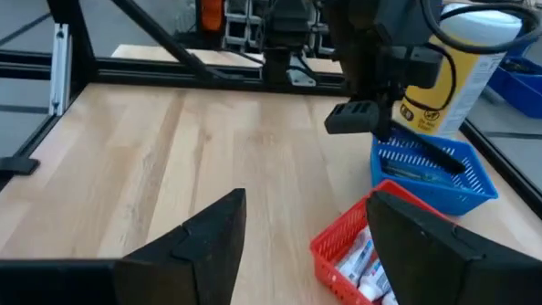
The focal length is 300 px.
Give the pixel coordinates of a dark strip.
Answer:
(441, 157)

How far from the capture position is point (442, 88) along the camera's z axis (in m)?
0.472

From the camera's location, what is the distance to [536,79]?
241.6 centimetres

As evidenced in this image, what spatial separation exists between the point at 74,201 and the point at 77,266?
39.4cm

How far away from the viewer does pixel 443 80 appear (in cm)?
46.6

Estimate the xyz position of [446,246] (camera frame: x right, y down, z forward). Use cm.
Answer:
(3.8, 2.0, 6.3)

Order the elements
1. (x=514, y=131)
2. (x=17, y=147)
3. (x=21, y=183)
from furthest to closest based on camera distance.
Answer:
1. (x=514, y=131)
2. (x=17, y=147)
3. (x=21, y=183)

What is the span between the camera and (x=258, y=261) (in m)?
0.330

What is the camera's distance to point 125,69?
0.592 m

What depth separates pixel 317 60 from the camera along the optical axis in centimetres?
73.6

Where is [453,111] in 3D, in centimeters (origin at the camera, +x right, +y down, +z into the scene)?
(30.7, -6.8, 48.5)

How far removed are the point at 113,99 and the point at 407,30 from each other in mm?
487

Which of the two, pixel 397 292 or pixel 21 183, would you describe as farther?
pixel 21 183

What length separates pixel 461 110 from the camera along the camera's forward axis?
0.490 m

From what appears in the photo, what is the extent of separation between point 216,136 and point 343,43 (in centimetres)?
25.1

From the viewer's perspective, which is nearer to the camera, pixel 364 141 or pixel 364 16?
pixel 364 16

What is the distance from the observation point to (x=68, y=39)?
1.624 ft

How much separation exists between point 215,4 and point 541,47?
3745 millimetres
